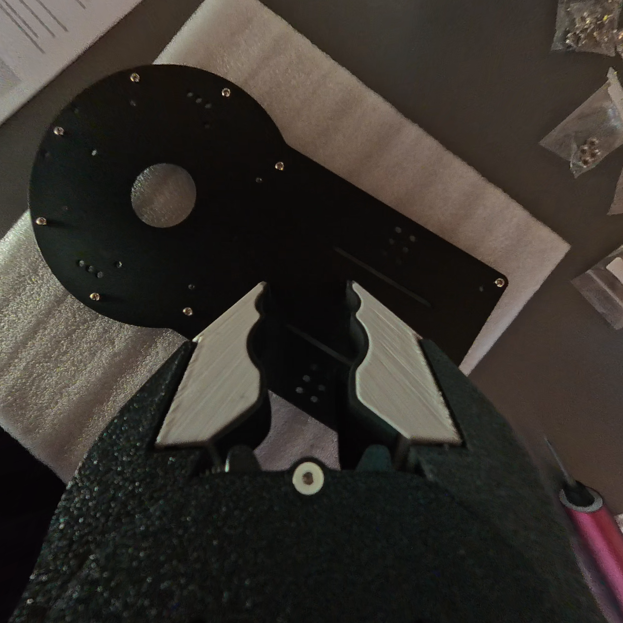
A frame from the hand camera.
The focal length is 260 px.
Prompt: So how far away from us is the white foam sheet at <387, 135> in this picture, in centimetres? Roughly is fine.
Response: roughly 17 cm

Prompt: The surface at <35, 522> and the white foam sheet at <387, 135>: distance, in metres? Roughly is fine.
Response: roughly 0.31 m

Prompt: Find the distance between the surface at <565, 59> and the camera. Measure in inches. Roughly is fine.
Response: roughly 7 in

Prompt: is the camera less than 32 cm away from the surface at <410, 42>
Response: yes

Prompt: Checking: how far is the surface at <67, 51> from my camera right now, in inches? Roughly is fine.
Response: roughly 7 in

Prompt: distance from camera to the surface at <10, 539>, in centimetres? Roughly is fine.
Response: roughly 14 cm

